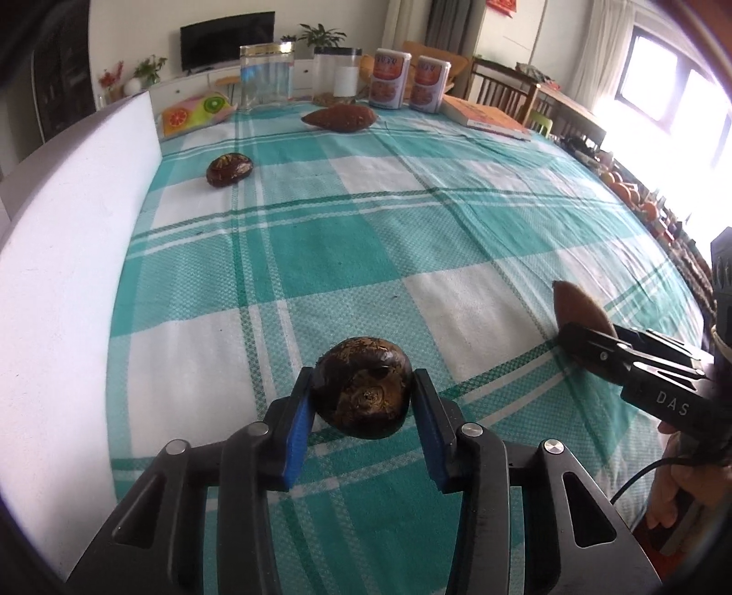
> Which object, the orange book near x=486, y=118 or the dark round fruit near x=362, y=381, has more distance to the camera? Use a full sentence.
Looking at the orange book near x=486, y=118 and the dark round fruit near x=362, y=381, the one further back is the orange book.
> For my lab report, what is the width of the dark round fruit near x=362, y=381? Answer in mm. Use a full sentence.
To fit around the dark round fruit near x=362, y=381, the fingers should spread 38 millimetres.
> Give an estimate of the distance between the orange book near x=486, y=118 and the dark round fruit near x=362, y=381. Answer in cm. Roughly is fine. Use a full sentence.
Going straight from the orange book near x=486, y=118 to the dark round fruit near x=362, y=381 covers 59 centimetres.
